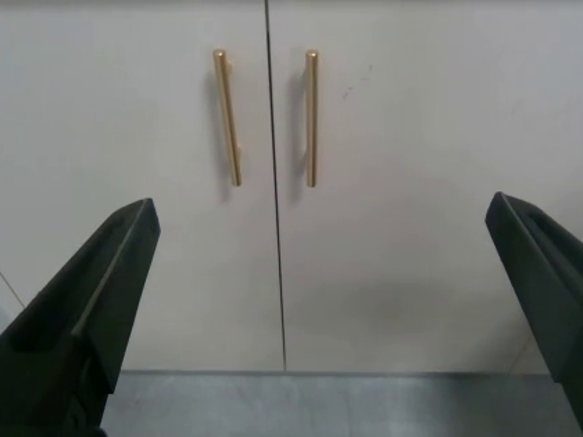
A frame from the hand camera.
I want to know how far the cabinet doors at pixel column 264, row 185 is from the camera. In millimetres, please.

474

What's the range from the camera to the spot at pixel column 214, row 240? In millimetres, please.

531

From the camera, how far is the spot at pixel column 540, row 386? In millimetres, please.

826

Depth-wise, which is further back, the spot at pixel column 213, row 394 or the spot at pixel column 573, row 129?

spot at pixel column 213, row 394

